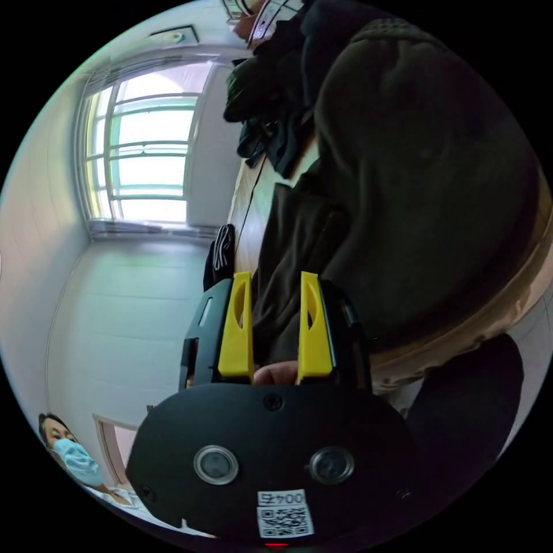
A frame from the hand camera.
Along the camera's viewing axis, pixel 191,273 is 2.6 metres out.
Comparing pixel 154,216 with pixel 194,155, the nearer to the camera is pixel 194,155.
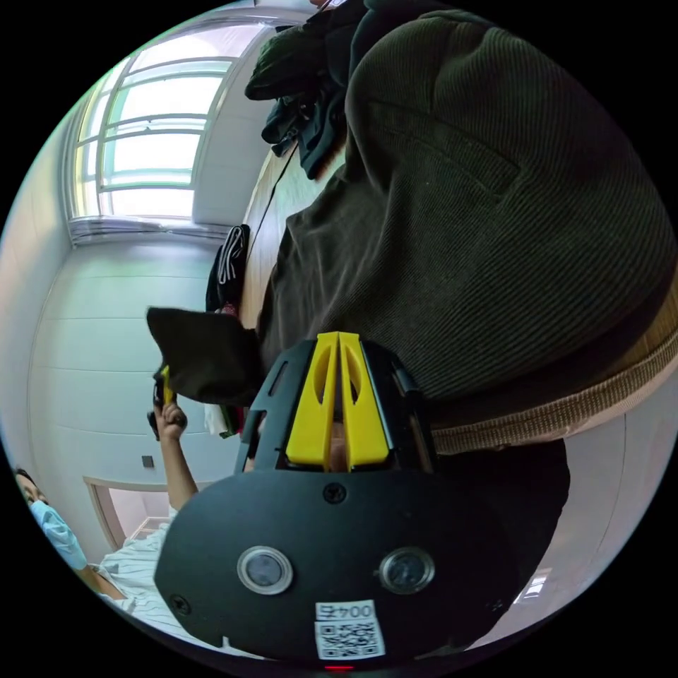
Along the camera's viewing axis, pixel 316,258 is 0.3 metres out.
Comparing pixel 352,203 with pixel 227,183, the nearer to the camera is pixel 352,203.
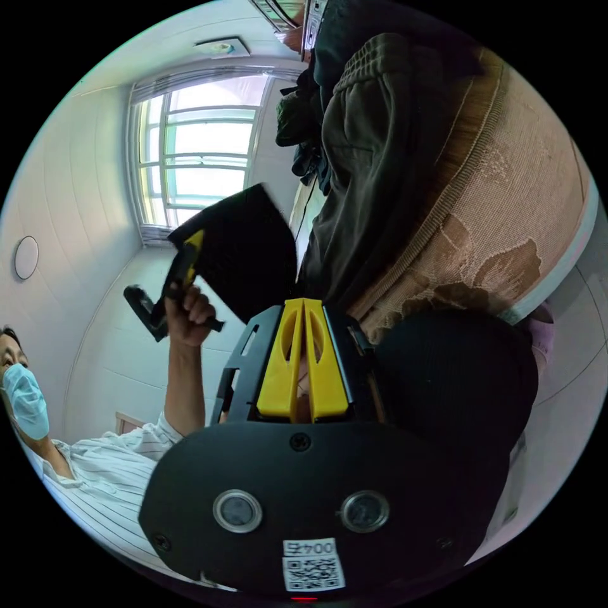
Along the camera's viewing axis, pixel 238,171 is 2.1 metres out.
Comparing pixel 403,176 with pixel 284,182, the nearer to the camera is pixel 403,176.
